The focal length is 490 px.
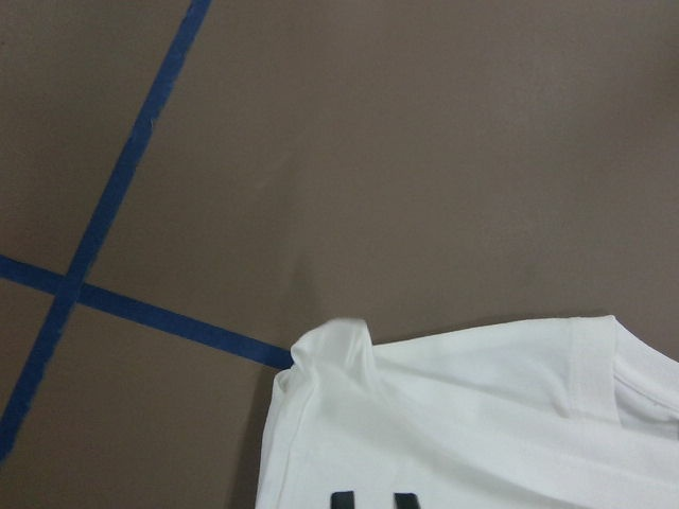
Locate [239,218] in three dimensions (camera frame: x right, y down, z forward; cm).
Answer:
(-5.2, -2.0, 25.3)

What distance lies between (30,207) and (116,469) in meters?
0.129

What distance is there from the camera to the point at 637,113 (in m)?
0.311

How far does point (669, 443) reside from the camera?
0.273m

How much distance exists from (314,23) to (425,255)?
0.145 metres

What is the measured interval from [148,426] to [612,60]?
0.344 m

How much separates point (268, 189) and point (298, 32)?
9.4cm

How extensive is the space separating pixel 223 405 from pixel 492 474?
0.140 meters

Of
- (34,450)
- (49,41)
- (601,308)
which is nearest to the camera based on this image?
(34,450)

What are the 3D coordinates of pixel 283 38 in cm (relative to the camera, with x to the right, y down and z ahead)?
(-3.1, -12.2, 27.5)

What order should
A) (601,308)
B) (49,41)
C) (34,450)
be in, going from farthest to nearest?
(601,308) > (49,41) > (34,450)

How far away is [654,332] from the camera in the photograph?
288mm

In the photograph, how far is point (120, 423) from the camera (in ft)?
0.742

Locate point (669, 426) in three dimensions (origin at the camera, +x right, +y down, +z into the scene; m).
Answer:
(0.185, 0.095, 0.276)

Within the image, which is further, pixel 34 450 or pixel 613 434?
pixel 613 434

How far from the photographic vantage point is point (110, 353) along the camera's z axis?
23.1 cm

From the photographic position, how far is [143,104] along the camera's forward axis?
25.4cm

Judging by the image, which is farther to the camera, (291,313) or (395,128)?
(395,128)

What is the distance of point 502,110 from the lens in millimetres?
293

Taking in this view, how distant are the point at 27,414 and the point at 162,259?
9.0 centimetres

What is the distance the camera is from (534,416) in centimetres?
26.0

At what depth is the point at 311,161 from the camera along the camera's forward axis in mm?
265
